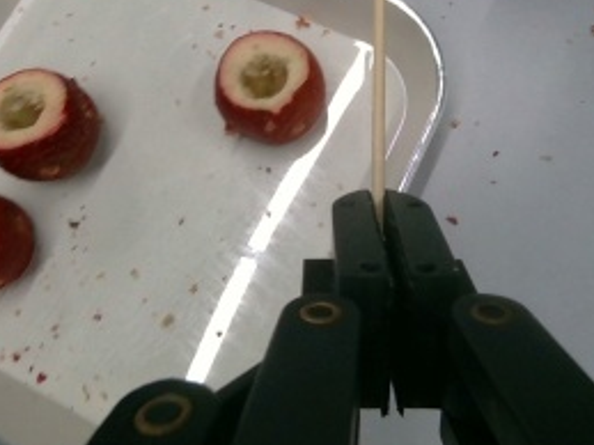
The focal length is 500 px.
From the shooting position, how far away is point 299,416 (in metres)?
0.051

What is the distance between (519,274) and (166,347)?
101 mm

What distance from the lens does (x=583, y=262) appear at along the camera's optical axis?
137 mm

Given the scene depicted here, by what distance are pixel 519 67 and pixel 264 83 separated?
8.0 cm

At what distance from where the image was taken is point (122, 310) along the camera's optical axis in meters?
0.145

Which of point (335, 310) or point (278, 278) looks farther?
point (278, 278)

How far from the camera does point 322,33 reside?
0.509ft

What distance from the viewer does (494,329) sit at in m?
0.062

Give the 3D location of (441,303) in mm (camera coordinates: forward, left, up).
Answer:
(72, -21, -12)

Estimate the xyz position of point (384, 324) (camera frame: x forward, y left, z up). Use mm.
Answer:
(73, -13, -15)

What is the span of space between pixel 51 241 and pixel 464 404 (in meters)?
0.129

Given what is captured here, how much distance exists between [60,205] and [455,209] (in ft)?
0.385

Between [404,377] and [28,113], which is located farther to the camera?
[28,113]

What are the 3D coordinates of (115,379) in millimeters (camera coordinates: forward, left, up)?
(142, 50, -43)

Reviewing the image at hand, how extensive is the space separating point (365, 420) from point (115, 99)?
0.121 meters

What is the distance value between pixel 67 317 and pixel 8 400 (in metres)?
0.025

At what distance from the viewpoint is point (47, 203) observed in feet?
0.504

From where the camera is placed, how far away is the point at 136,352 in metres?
0.143

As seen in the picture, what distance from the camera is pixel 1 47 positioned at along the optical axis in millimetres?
166

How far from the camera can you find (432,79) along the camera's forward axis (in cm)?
13.6

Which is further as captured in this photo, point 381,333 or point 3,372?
point 3,372
